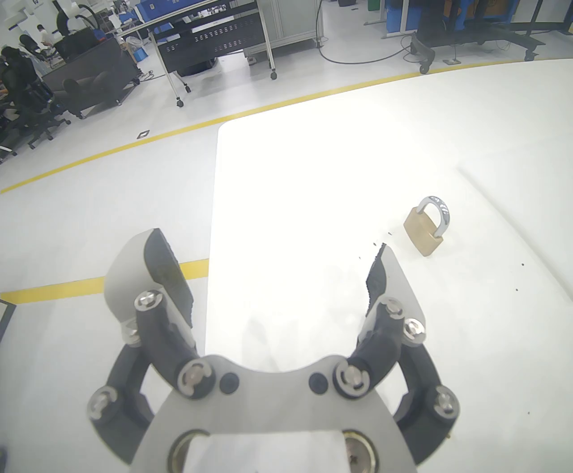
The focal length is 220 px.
From the camera's viewpoint, the farther of pixel <424, 102> and pixel <266, 105> is pixel <266, 105>.
The estimated depth of pixel <143, 206> from the camera is 143.0 cm.
The camera's distance to pixel <473, 215> comes out to 23.9 cm.
Pixel <71, 70> sits 229.9 cm from the camera.
The camera is separated from pixel <52, 315> by 107.1 cm.
The camera sees pixel <266, 316> at a depth of 22.9 cm.
